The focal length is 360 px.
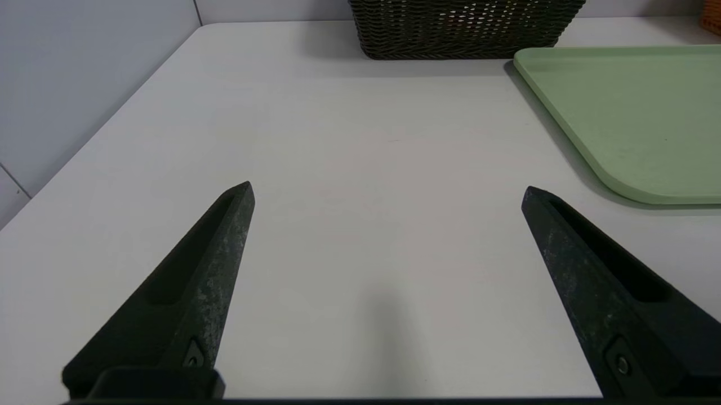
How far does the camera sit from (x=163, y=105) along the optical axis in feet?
1.24

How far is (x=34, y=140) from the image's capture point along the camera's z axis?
281 millimetres

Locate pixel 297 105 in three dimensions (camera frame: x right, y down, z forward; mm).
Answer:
(-63, -101, 367)

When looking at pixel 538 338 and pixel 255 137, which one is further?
pixel 255 137

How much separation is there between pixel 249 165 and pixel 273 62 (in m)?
0.21

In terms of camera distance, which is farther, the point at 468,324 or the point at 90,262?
the point at 90,262

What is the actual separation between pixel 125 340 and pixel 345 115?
1.009 feet

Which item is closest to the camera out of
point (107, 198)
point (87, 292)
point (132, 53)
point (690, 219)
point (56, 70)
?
point (87, 292)

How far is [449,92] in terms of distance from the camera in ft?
1.25

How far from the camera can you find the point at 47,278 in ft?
0.71

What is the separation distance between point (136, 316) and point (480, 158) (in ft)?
0.89

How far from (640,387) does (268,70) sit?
0.44m

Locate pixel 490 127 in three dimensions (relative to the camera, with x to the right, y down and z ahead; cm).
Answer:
(11.8, -7.0, 32.8)

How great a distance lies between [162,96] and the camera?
392mm

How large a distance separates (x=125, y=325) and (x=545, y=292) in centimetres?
20.1

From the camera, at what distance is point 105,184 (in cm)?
28.2

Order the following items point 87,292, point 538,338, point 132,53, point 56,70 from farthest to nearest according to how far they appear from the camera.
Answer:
point 132,53 > point 56,70 > point 87,292 > point 538,338

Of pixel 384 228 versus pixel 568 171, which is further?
pixel 568 171

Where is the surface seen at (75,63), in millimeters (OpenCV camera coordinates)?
(-255, -126, 322)

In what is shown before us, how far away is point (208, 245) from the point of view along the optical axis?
8.9 centimetres

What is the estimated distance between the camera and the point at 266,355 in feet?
0.59

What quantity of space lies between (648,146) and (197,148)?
380mm

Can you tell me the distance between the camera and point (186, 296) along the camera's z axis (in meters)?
0.07
